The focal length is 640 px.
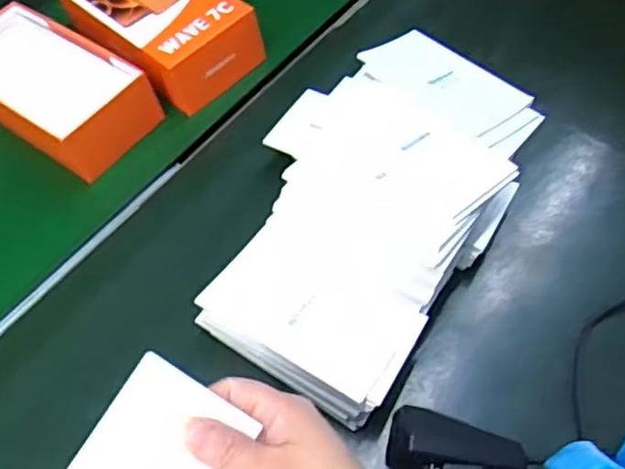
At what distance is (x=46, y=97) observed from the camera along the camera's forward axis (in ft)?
1.715

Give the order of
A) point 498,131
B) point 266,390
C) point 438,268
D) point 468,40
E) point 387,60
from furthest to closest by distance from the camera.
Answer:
point 468,40 > point 387,60 > point 498,131 > point 438,268 > point 266,390

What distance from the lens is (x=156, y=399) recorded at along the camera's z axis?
29.3 centimetres

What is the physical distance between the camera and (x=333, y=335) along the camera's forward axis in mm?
384

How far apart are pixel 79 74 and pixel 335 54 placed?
0.694ft

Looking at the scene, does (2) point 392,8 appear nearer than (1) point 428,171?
No

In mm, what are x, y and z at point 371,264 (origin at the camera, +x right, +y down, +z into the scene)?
(37, 19, 398)

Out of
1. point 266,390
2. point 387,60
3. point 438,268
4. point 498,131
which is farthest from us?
point 387,60

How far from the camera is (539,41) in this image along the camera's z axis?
1.773ft

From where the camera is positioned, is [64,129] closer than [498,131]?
No

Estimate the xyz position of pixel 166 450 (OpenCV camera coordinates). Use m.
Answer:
(-0.065, 0.096, 0.290)

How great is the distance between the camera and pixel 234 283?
0.408 meters

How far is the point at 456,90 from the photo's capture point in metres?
0.473

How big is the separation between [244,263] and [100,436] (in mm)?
158

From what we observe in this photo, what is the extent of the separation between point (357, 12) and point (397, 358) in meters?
0.350

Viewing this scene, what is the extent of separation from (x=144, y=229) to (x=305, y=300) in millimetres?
158

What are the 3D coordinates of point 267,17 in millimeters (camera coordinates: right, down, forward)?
(-74, -353, 1051)

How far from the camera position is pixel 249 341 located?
1.301 feet

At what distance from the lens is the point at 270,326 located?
392 mm

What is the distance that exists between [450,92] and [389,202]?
11.9 cm

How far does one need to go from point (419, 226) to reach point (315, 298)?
7.8 centimetres

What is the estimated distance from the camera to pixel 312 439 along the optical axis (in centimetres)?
29.6

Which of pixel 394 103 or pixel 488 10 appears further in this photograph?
pixel 488 10
